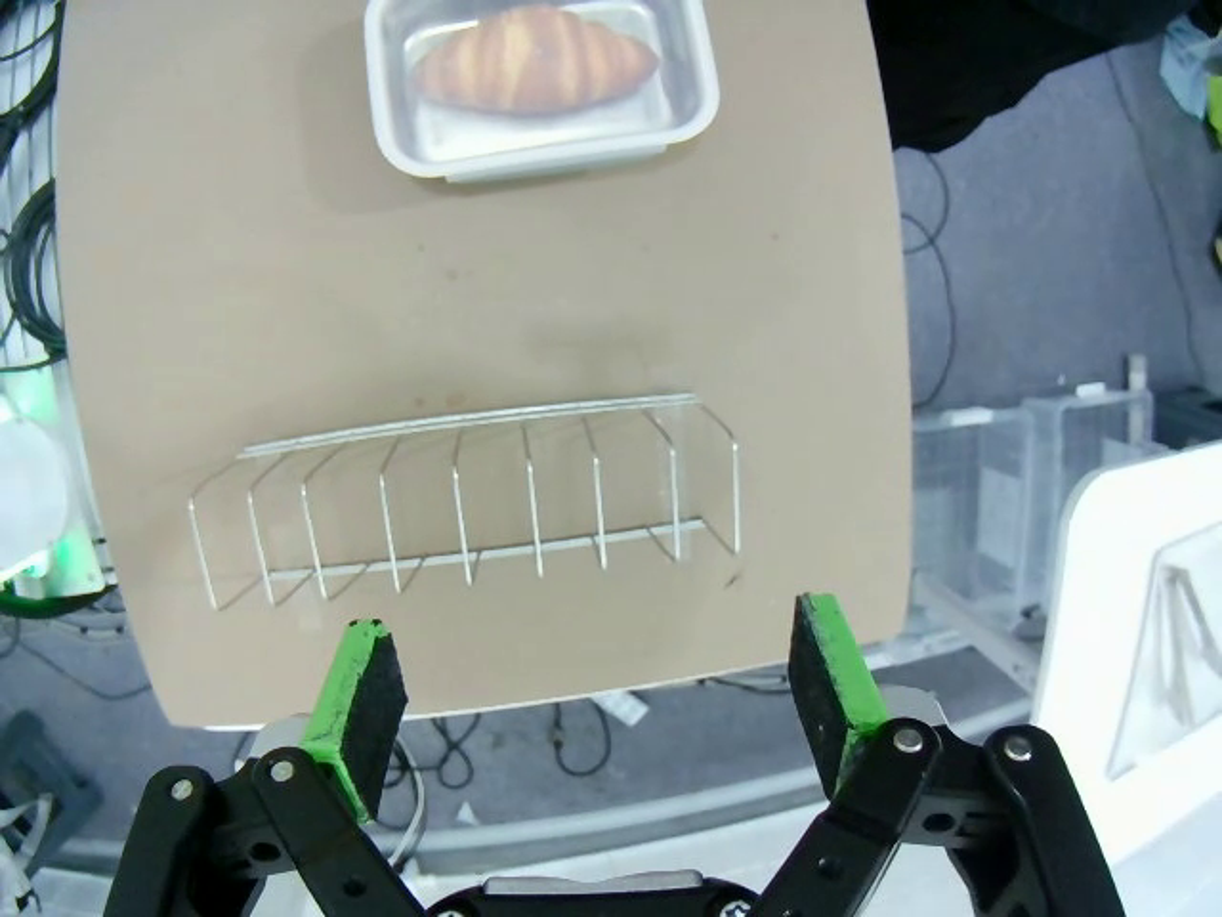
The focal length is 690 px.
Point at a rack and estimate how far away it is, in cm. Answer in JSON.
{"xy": [663, 488], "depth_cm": 45.7}
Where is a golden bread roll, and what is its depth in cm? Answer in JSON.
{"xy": [531, 58], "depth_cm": 34.3}
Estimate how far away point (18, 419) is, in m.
0.488
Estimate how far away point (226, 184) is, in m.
0.378
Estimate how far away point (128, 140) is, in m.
0.358
